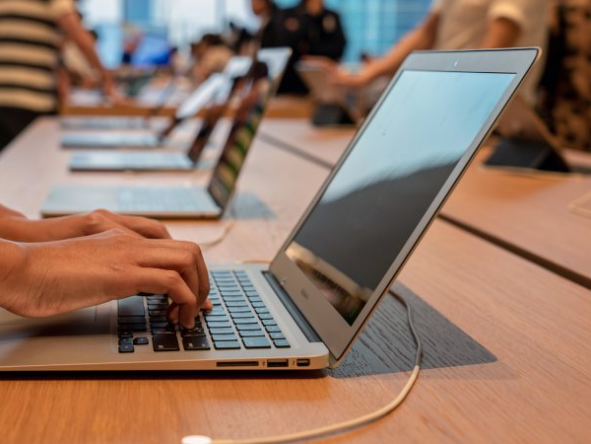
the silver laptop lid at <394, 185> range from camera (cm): 77
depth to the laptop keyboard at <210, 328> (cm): 72
